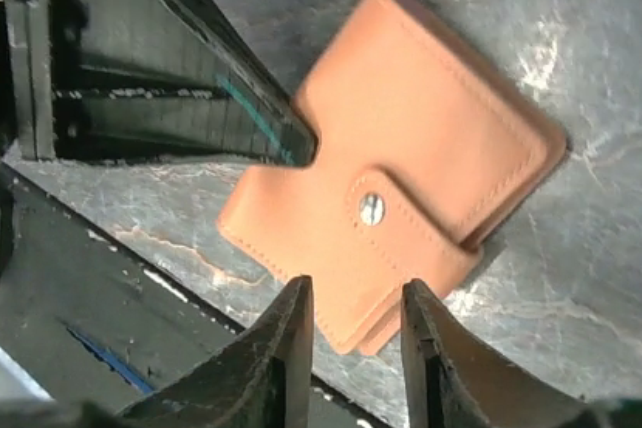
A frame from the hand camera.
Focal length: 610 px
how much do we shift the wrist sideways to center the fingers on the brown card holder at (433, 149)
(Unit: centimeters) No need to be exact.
right: 2 cm
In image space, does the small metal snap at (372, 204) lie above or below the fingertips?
above
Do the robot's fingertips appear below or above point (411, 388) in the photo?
above
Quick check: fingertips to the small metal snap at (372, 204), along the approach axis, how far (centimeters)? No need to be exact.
4 cm
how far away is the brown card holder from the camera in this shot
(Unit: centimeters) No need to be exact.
18 cm
